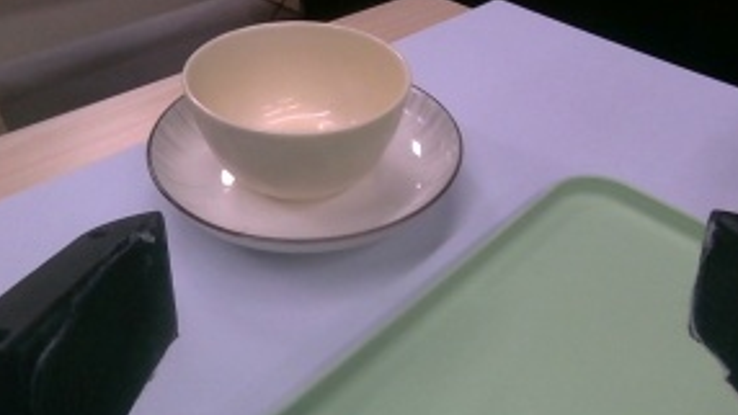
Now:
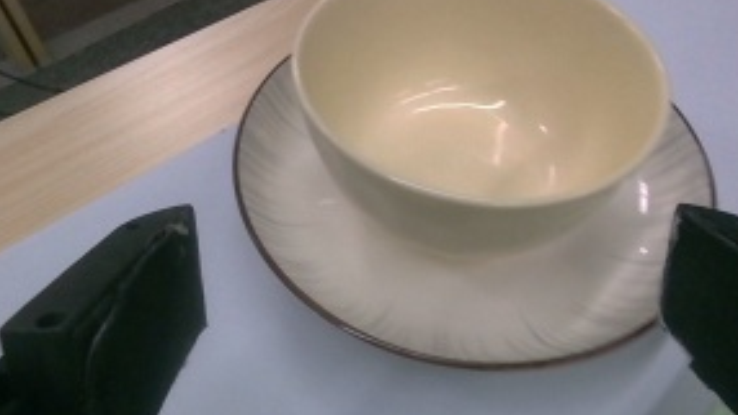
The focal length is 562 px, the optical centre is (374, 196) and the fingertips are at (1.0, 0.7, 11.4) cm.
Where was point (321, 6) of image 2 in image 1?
[202, 49]
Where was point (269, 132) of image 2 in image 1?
[176, 131]
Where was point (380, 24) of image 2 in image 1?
[245, 61]
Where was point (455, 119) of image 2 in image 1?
[299, 121]
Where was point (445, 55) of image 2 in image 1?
[290, 83]
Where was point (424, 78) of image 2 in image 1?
[279, 97]
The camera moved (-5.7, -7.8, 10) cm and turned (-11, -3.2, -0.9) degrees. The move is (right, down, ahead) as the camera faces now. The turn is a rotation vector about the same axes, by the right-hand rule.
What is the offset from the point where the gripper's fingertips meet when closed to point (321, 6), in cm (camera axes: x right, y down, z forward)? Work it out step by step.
Match in image 1: (202, 49)
Lens distortion: small
Corrected for the turn = (202, 49) rotated by (11, 3.2, 0.9) degrees = (228, -73)
Shift in x = 228 - 321 = -93 px
Pixels from centre = 228 - 374 = -146 px
Depth = (focal length · move right - pixels from centre · move ahead) / shift = (562 · (-5.7) - (-146) · 10) / (-93) = (-3203.4 - (-1460)) / (-93) = -1743.4 / (-93) = 18.7 cm
Right of the camera = (x - centre x) · depth / focal length = (321 - 374) · 18.7 / 562 = -1.8 cm
Down from the camera = (y - centre y) · depth / focal length = (6 - 196) · 18.7 / 562 = -6.3 cm
Offset = (right, down, depth) - fingertips = (-1.8, -6.3, 18.7) - (1.0, 0.7, 11.4) = (-2.8, -7.0, 7.3) cm
Between the fingers? no
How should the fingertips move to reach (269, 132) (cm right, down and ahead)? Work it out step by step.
Match in image 1: (176, 131)
Lens distortion: small
Corrected for the turn = (176, 131) rotated by (11, 3.2, 0.9) degrees = (205, 17)
Shift in y = 17 - 132 = -115 px
Pixels from centre = 17 - 196 = -179 px
Depth = (focal length · move down - pixels from centre · move ahead) / shift = (562 · (-7.8) - (-179) · 10) / (-115) = (-4383.6 - (-1790)) / (-115) = -2593.6 / (-115) = 22.6 cm
Right of the camera = (x - centre x) · depth / focal length = (269 - 374) · 22.6 / 562 = -4.2 cm
Down from the camera = (y - centre y) · depth / focal length = (132 - 196) · 22.6 / 562 = -2.6 cm
Offset = (right, down, depth) - fingertips = (-4.2, -2.6, 22.6) - (1.0, 0.7, 11.4) = (-5.2, -3.3, 11.2) cm
Between the fingers? no
